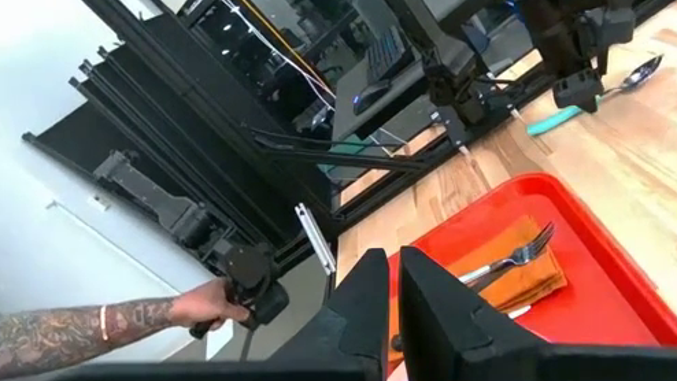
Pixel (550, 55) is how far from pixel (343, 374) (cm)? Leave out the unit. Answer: 65
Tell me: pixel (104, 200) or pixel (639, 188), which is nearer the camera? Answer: pixel (639, 188)
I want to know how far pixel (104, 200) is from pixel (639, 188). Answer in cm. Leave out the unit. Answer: 306
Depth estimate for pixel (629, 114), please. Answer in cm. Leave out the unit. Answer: 57
